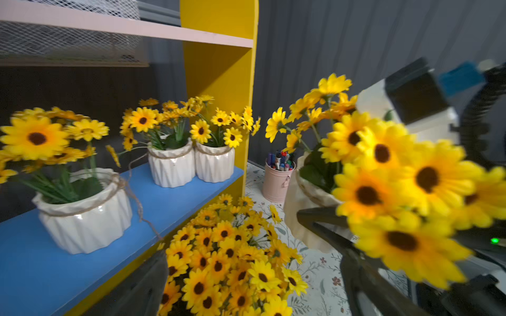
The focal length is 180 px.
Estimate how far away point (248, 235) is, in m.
0.311
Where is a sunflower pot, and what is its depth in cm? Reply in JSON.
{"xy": [215, 159], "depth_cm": 37.4}
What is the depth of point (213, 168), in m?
0.382
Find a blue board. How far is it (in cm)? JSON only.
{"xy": [48, 279], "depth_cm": 21.6}
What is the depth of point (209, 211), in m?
0.350
